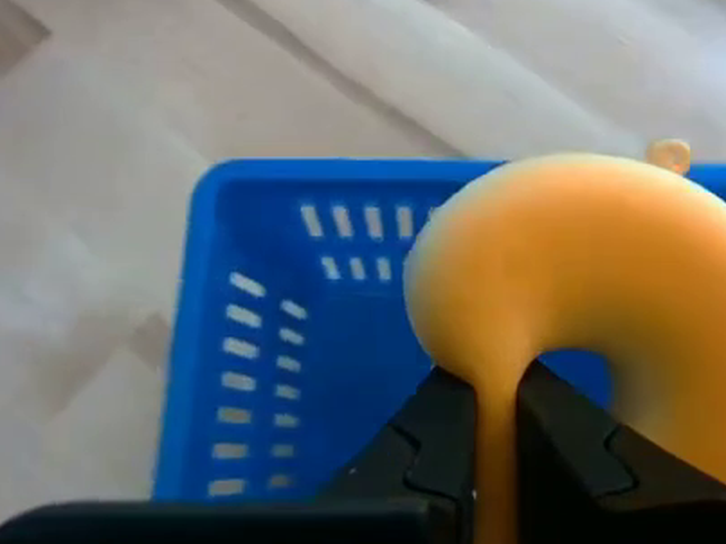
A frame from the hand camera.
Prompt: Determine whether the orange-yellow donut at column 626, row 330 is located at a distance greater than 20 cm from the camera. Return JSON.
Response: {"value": false}

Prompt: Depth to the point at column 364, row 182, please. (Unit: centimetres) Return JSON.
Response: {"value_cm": 11.8}

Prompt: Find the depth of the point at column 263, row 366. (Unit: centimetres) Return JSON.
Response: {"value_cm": 13.8}

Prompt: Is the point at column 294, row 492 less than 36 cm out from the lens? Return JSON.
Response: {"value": true}

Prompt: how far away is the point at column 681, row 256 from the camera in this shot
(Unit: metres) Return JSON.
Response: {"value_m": 0.091}

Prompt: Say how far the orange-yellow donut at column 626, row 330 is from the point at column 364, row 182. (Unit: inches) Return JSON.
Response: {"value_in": 2.2}

